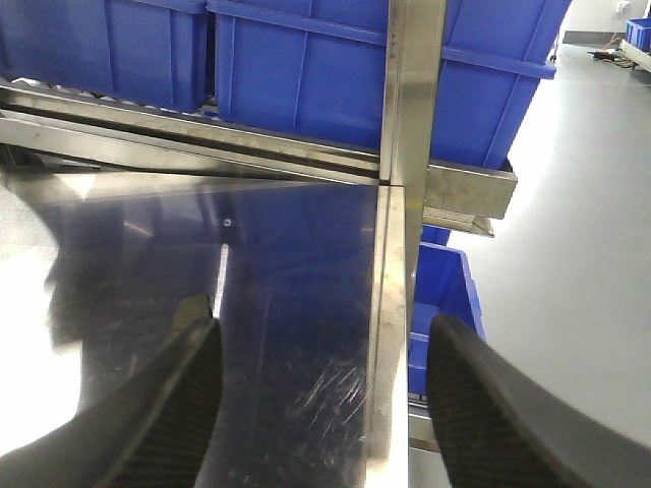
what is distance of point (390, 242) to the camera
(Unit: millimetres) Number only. 574
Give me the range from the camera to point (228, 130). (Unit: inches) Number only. 28.9
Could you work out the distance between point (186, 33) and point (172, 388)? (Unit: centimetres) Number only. 74.8
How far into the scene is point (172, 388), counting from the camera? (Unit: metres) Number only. 0.085
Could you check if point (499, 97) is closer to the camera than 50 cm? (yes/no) no
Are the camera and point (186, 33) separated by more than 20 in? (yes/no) yes
